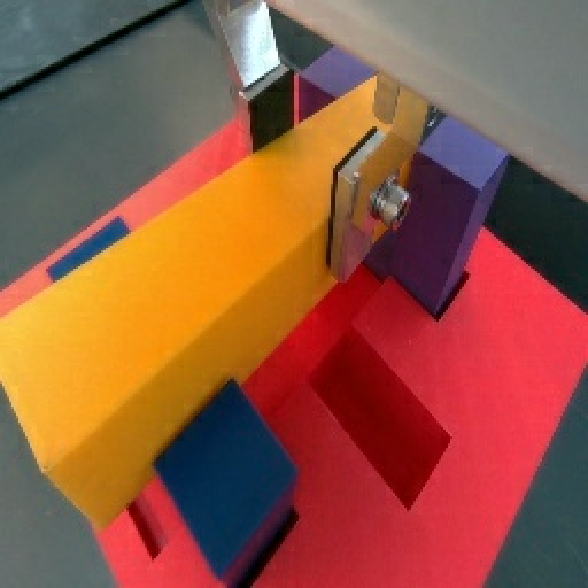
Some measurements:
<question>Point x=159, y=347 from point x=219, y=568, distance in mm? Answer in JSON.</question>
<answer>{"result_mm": 46}</answer>
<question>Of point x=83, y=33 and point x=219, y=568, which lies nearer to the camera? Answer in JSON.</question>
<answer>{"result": "point x=219, y=568"}</answer>
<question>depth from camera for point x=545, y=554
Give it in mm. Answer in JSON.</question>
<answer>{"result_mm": 194}</answer>
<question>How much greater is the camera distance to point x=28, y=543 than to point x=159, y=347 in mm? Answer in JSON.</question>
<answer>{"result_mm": 97}</answer>
